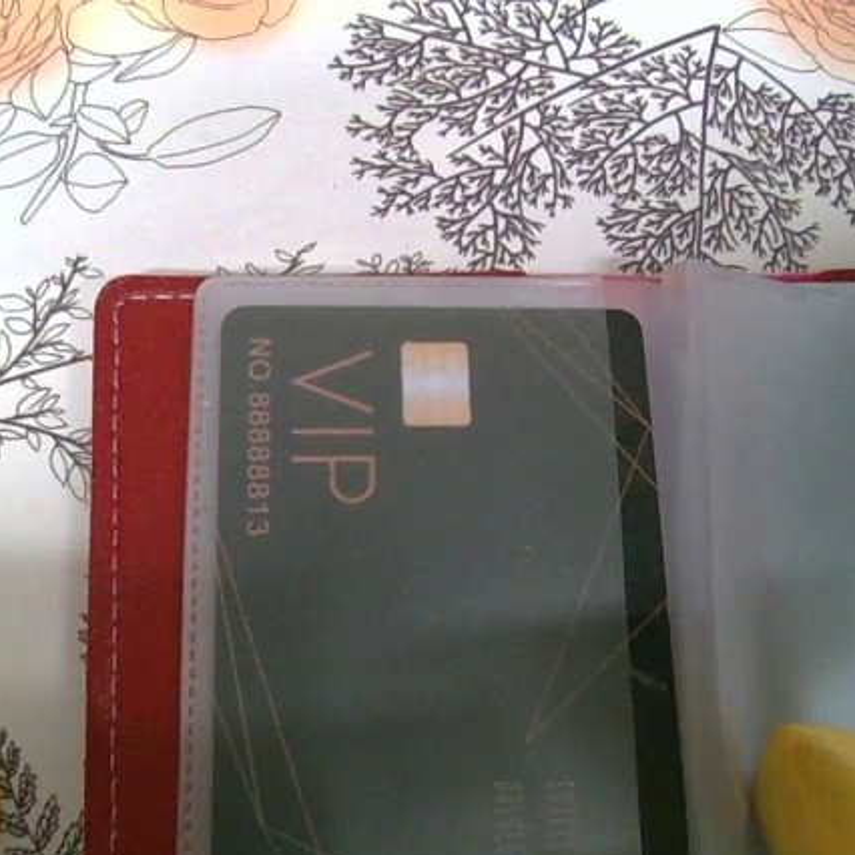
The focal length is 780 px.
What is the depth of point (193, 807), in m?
0.09
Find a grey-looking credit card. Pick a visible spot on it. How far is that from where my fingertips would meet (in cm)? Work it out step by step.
Where the fingertips would meet: pixel (371, 769), depth ≈ 9.4 cm
Grey-looking credit card: pixel (450, 781), depth ≈ 8.8 cm
Ahead = object depth − fingertip depth = 8.8 − 9.4 = -0.6 cm
Right of the fingertips ≈ 0.9 cm
Down from the fingertips ≈ -0.1 cm
Straight-line distance = √(ahead² + right² + down²) = √((-0.6)² + 0.9² + (-0.1)²) = 1.1 cm
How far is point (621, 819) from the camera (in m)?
0.09
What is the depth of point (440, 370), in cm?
9.9
